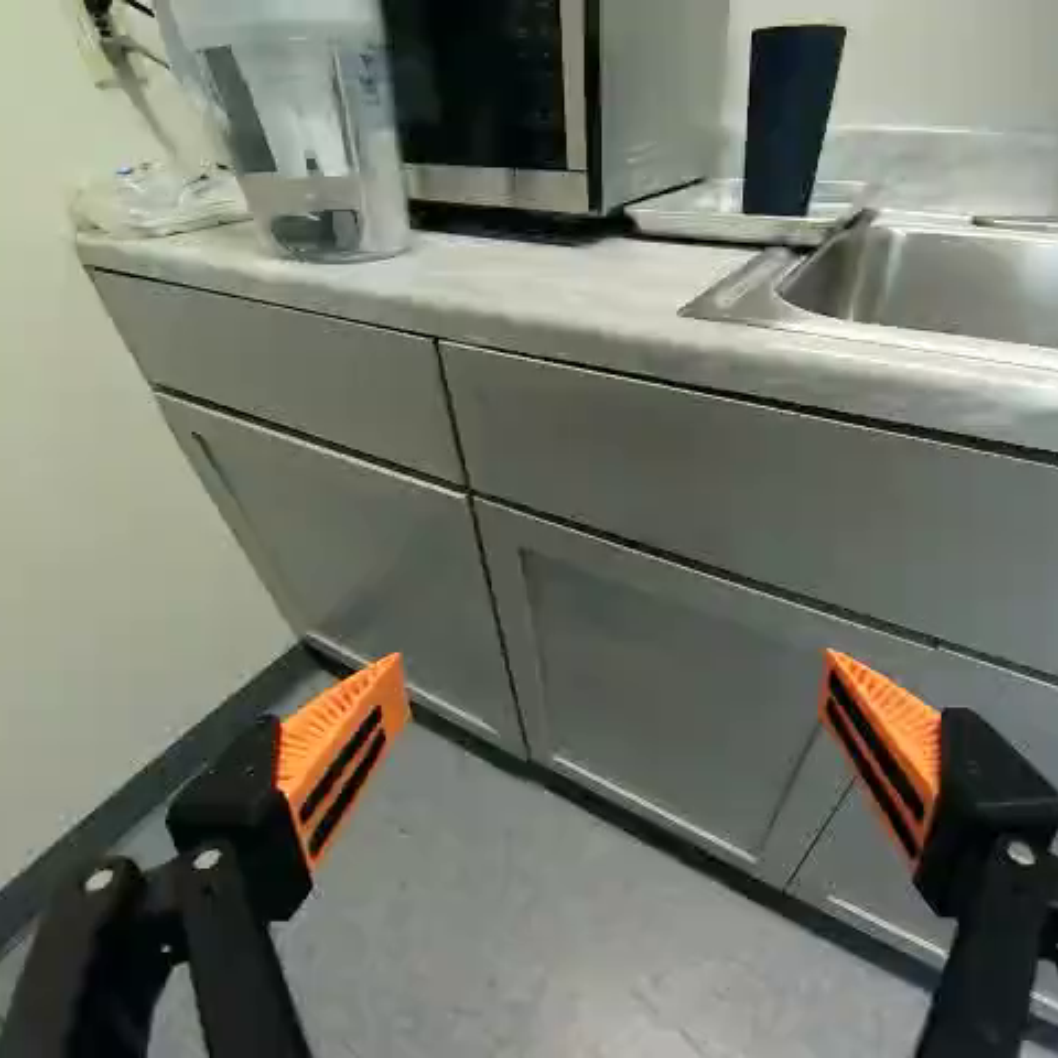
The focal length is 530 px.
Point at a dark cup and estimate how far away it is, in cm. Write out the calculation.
Pixel: (792, 115)
Edge pixels: (748, 117), (828, 122)
Span in pixels = √((828 - 748)² + (122 - 117)²) = 80 px
Actual span ≈ 7.8 cm
Depth = focal length × actual span / span in pixels = 530 × 7.8 / 80 = 51.7 cm
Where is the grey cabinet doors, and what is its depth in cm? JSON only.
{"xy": [655, 664], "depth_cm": 59.5}
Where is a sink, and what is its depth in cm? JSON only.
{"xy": [1030, 289], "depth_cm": 60.3}
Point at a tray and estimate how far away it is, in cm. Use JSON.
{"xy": [710, 214], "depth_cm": 53.2}
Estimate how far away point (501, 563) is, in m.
0.606
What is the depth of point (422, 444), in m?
0.545
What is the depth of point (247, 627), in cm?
107.6
